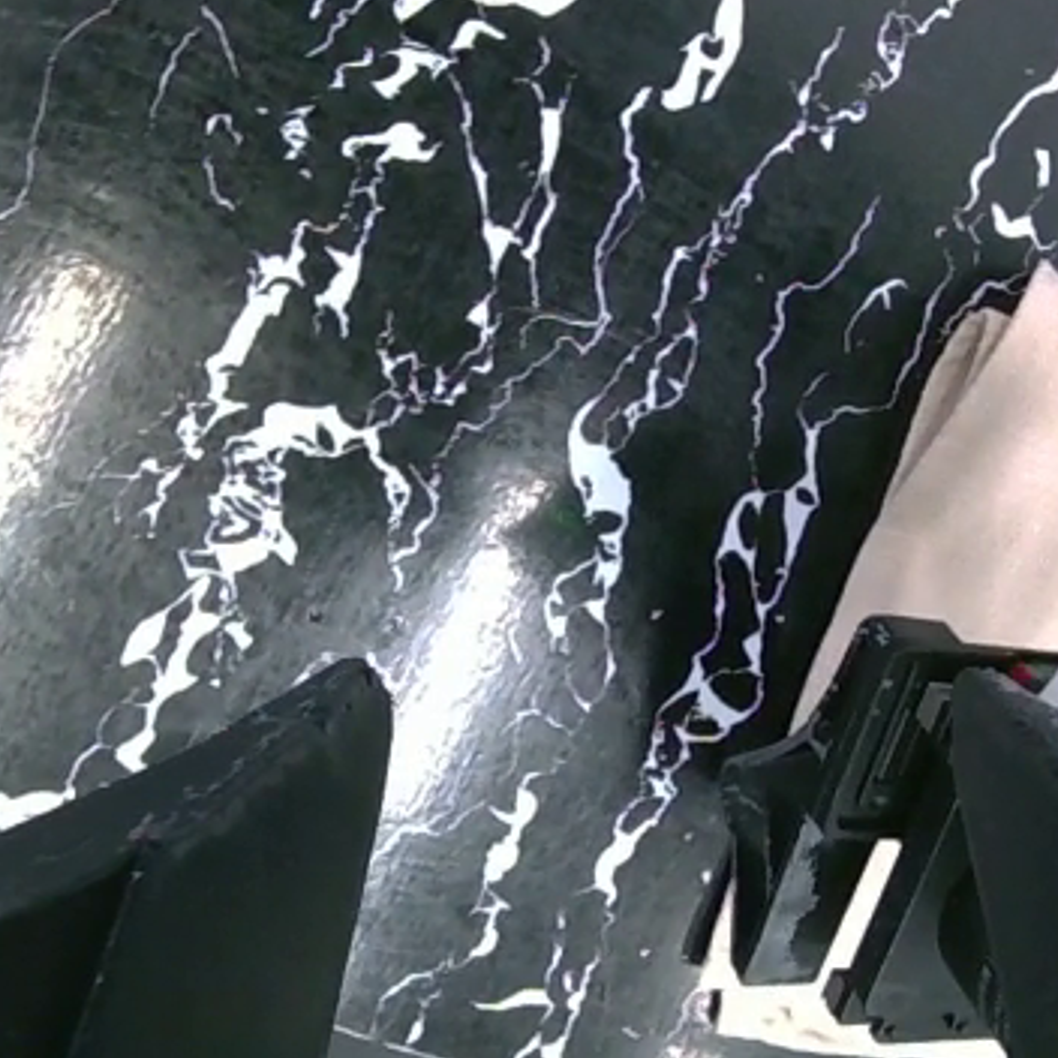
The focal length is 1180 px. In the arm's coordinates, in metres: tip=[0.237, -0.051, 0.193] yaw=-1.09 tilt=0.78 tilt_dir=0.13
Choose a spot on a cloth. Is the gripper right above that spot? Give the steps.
Cloth: at (978, 548)
Going straight down, the gripper lands at: (466, 524)
Error right in the image ≈ 0.161 m
Error up in the image ≈ -0.012 m
Image right, in the arm's axes = (cos(yaw), sin(yaw)) = (cos(-1.09), sin(-1.09)) = (0.462, -0.887)
Image up, in the arm's axes = (-sin(yaw), cos(yaw)) = (0.887, 0.462)
Move = error right × image right + error up × image up = 0.161 × (0.462, -0.887) + (-0.012) × (0.887, 0.462) = (0.064, -0.148) m
New position = tip + move = (0.237, -0.051) + (0.064, -0.148) = (0.301, -0.199) m
Distance to move = √(0.064² + (-0.148)²) = 0.161 m
Lined up (within 0.02 m)? 0.161 ≥ 0.02, so no
